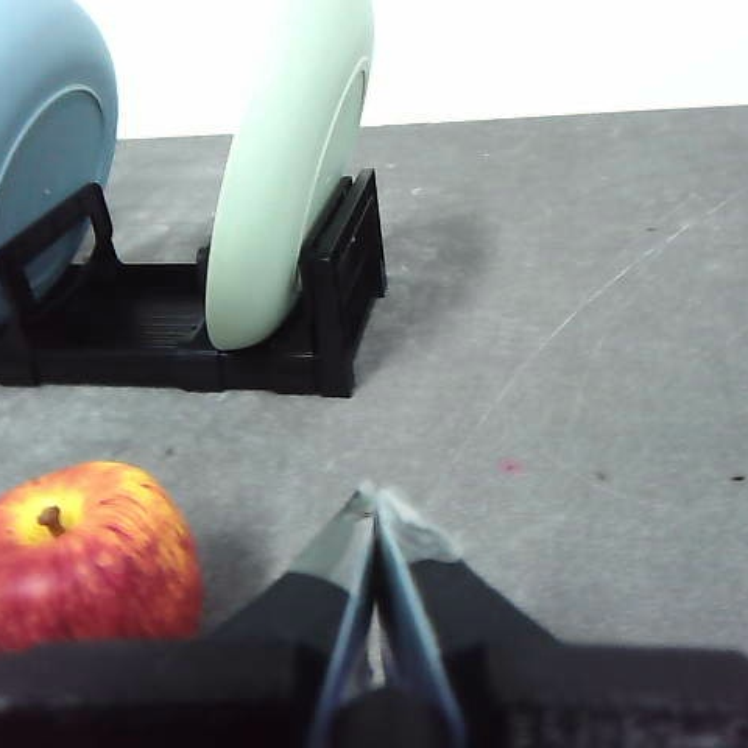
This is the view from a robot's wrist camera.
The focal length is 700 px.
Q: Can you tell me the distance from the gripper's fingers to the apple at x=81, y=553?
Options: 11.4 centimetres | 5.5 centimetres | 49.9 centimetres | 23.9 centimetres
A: 11.4 centimetres
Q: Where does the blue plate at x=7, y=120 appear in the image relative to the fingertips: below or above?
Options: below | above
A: above
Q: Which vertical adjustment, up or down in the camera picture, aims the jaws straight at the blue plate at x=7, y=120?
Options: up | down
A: up
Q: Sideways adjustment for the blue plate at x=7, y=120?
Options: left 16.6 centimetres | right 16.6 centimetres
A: left 16.6 centimetres
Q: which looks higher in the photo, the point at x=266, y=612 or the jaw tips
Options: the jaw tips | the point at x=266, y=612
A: the jaw tips
